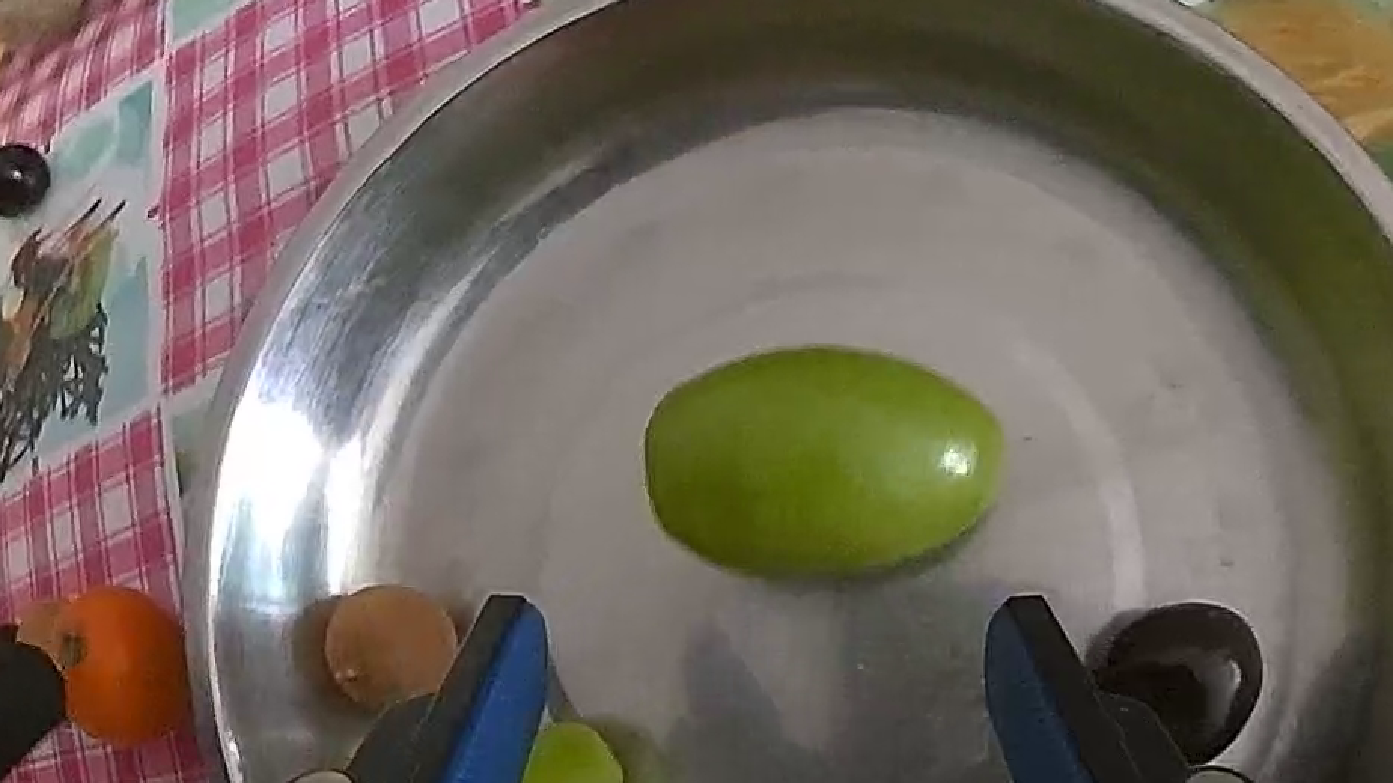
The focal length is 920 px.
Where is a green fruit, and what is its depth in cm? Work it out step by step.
Position in the image: (822, 463)
Edges: (643, 464), (1003, 464)
Size in the image = 1003 - 643 = 360 px
Real size ≈ 5.7 cm
Distance = focal length × real size / size in the image = 920 × 5.7 / 360 = 14.6 cm
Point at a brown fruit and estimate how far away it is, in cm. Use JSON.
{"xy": [381, 648], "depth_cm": 15.2}
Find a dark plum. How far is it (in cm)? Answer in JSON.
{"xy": [1187, 670], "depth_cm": 12.8}
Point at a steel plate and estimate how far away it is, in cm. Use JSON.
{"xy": [344, 279], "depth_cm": 17.2}
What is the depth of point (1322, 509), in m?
0.141
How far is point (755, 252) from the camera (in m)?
0.182
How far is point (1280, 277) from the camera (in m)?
0.148
